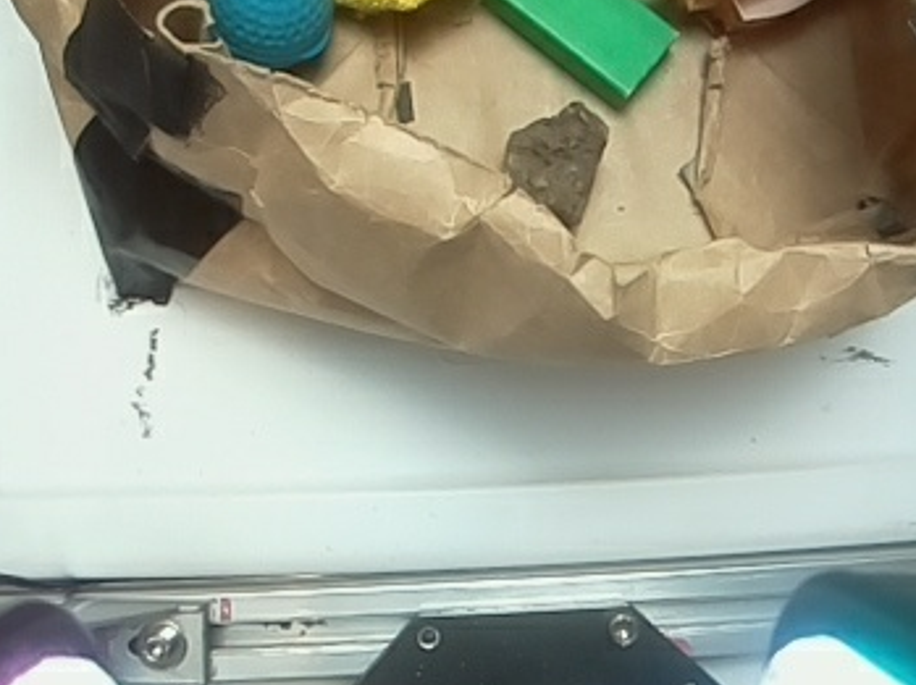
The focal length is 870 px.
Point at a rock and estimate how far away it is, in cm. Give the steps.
Pixel: (557, 158)
Edge pixels: (524, 126), (592, 179)
Size in pixels = √((592 − 524)² + (179 − 126)²) = 86 px
True size ≈ 2.8 cm
Distance from the camera = focal length × true size / size in pixels = 870 × 2.8 / 86 = 28.3 cm
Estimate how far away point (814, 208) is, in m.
0.289
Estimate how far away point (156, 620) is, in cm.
28.5
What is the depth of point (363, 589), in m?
0.288
